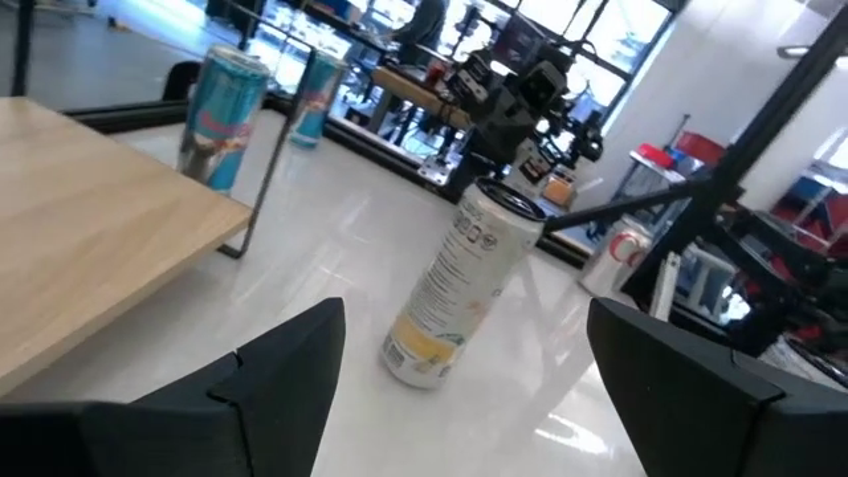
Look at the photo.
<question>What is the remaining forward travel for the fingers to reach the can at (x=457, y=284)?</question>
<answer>16.1 cm</answer>
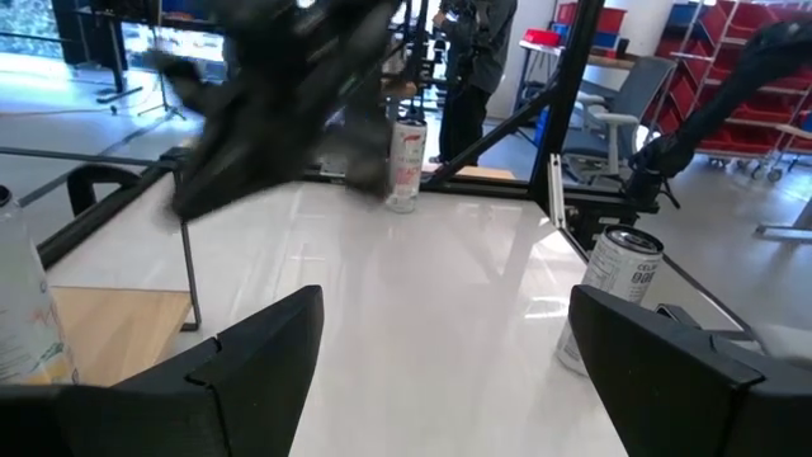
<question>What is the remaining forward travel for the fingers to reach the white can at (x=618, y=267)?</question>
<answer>24.3 cm</answer>
